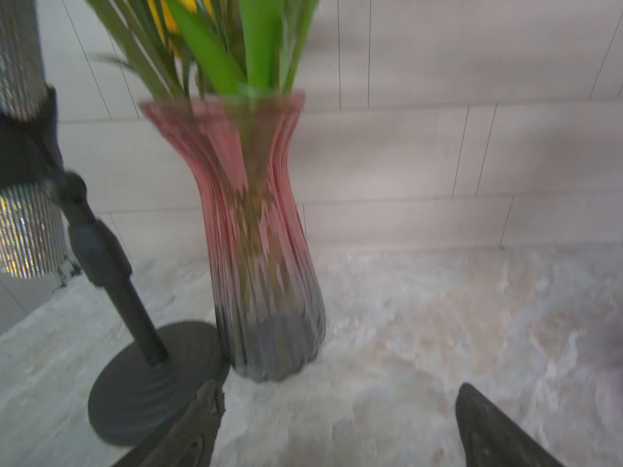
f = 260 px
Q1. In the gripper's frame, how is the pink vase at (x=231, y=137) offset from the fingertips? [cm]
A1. 6.2 centimeters left, 6.9 centimeters up, 9.0 centimeters forward

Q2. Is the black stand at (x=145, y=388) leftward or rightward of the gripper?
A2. Left

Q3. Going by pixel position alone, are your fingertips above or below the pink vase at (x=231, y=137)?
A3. Below

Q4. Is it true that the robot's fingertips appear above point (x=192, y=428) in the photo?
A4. Yes

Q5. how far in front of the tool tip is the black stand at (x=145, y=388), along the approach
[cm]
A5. 7.9 centimeters

